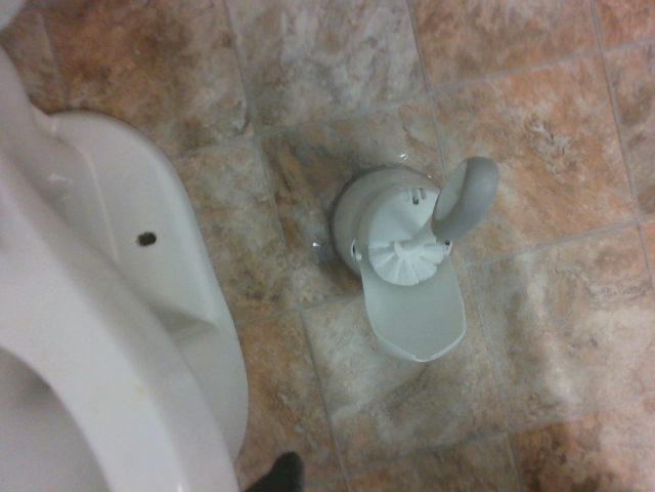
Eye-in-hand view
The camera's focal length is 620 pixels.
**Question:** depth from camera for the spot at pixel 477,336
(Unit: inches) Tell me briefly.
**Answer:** About 28.0 in.

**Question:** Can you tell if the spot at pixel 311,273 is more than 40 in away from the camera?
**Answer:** No

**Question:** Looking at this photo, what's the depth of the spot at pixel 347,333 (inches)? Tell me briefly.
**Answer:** Its depth is about 28.0 in.

